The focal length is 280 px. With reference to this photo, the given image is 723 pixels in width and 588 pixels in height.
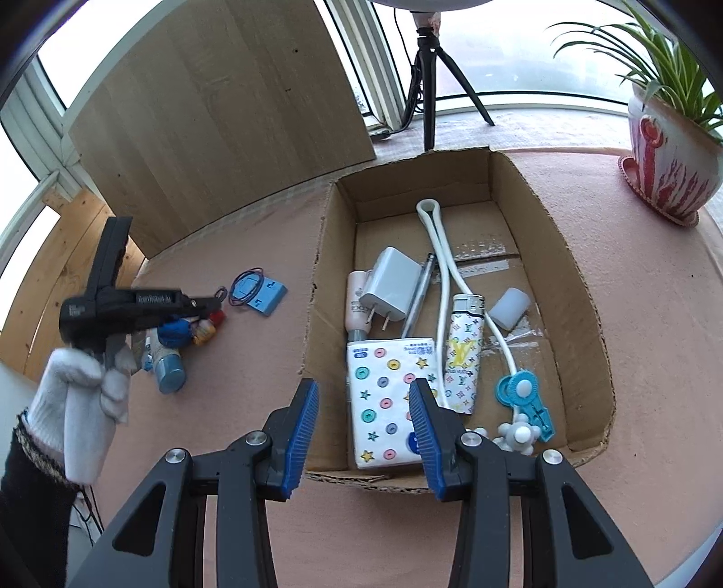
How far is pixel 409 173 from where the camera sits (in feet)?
0.81

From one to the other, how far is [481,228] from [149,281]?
0.59 metres

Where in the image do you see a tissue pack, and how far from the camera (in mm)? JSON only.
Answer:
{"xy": [389, 407], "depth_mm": 151}

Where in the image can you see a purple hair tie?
(260, 282)

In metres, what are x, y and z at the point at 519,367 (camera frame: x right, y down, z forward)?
(0.110, 0.037, 0.171)

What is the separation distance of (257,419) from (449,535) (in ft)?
0.60

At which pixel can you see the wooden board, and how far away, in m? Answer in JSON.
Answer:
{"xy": [217, 113], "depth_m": 0.302}

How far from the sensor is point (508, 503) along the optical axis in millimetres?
51

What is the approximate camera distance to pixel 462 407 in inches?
6.29

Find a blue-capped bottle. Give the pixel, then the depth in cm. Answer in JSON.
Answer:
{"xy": [170, 358], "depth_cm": 26.7}

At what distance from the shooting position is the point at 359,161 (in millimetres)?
380

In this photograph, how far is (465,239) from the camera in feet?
0.79

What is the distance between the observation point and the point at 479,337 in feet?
0.57

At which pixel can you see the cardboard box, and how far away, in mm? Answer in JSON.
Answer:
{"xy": [316, 290], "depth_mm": 189}

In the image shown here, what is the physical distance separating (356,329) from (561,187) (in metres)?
0.29

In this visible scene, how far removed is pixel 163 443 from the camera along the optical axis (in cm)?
24.0

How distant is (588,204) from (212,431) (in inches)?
18.50

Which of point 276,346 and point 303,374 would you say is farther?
point 276,346

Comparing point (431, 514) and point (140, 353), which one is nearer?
point (431, 514)

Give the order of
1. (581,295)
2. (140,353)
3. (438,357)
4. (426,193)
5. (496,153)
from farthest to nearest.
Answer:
1. (140,353)
2. (426,193)
3. (496,153)
4. (438,357)
5. (581,295)

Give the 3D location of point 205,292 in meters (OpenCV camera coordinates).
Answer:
(-0.217, -0.029, 0.341)

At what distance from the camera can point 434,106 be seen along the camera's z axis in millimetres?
304
